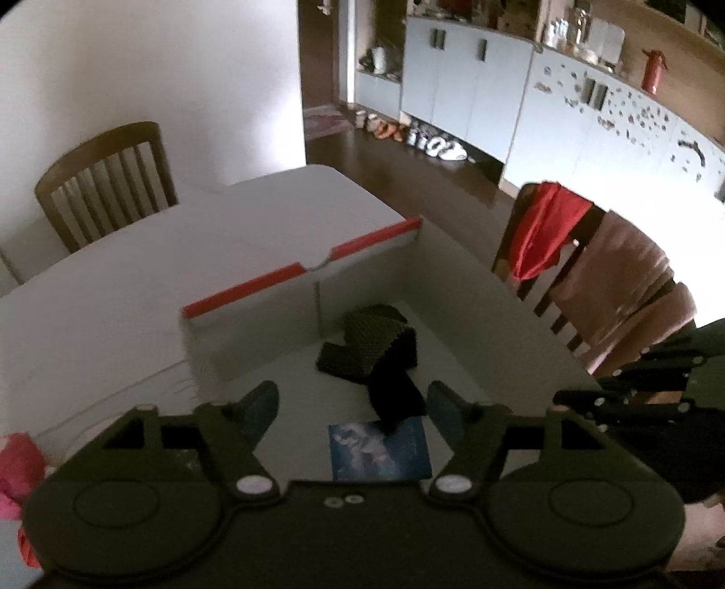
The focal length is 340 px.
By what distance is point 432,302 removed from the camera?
0.306m

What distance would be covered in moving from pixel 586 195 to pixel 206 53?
1769 mm

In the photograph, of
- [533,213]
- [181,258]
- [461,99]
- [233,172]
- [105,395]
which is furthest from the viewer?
[461,99]

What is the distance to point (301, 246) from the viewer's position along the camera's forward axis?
1.311 feet

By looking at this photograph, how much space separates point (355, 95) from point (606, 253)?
9.064 feet

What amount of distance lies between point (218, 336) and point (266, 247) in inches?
7.46

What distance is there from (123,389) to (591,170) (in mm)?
1876

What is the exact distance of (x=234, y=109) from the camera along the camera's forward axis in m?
0.966

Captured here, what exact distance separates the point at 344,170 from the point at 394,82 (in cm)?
93.1

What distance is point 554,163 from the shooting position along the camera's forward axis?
1443 millimetres

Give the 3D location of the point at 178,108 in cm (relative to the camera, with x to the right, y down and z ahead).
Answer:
(-57.8, -64.7, 84.4)

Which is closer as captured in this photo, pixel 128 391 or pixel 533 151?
pixel 128 391

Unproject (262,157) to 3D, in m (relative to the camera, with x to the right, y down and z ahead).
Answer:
(-0.362, -0.577, 1.171)

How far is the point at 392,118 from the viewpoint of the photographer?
2.332m

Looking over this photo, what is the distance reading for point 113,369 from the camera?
28.5 centimetres

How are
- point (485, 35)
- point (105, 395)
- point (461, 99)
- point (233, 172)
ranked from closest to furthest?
1. point (105, 395)
2. point (233, 172)
3. point (485, 35)
4. point (461, 99)

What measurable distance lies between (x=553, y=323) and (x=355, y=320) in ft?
1.726

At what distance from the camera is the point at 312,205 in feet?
1.497

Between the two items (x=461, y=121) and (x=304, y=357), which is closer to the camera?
(x=304, y=357)

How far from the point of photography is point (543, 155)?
57.97 inches

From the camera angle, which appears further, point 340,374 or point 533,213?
point 533,213

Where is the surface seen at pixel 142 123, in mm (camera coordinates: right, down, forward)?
(-617, -534, 722)

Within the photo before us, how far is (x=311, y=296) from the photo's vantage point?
0.855 ft
